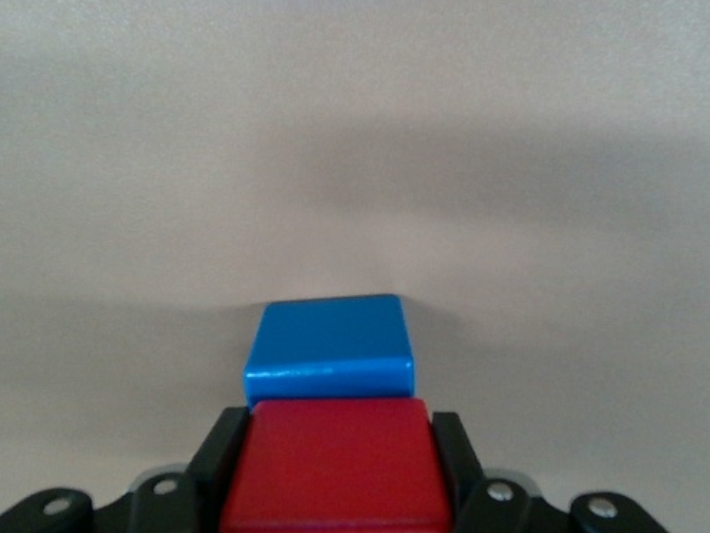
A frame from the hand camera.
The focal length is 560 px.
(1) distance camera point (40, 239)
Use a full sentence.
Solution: From the lens, point (40, 239) is about 0.194 m away.
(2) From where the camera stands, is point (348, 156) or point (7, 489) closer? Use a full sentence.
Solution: Looking at point (348, 156) and point (7, 489), the camera sits closer to point (348, 156).
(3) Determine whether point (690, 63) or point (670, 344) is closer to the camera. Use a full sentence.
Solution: Weighing point (690, 63) against point (670, 344) for camera distance, the nearer is point (690, 63).
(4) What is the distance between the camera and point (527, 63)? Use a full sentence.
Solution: From where the picture was taken, point (527, 63) is about 0.175 m away.
